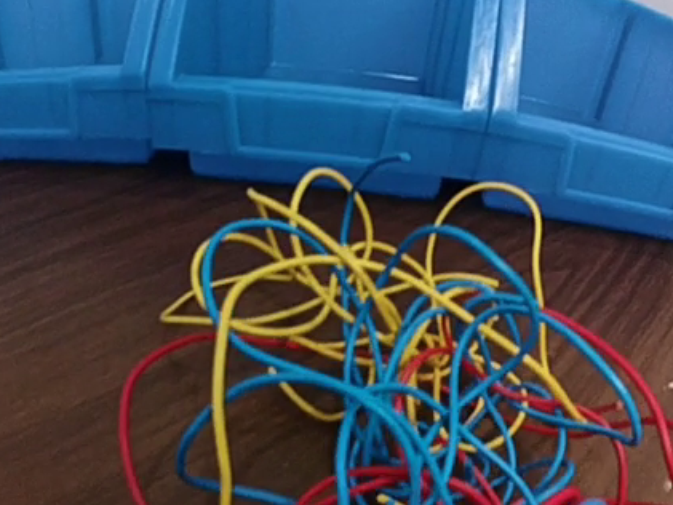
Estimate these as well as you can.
Prompt: Report the depth value at pixel x=465, y=221.
Response: Its depth is about 0.255 m.

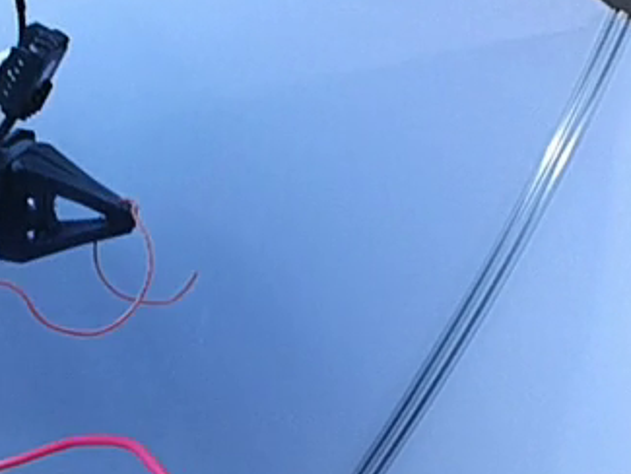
Prompt: Report the depth value at pixel x=567, y=473.
Response: Its depth is about 0.692 m.

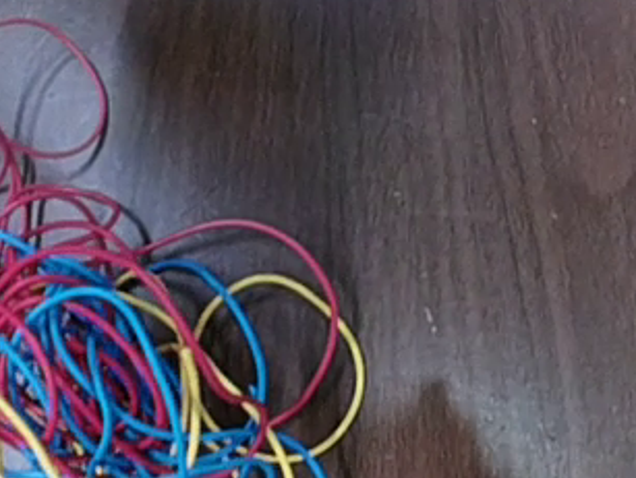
Prompt: Report the depth value at pixel x=373, y=48.
Response: Its depth is about 0.203 m.

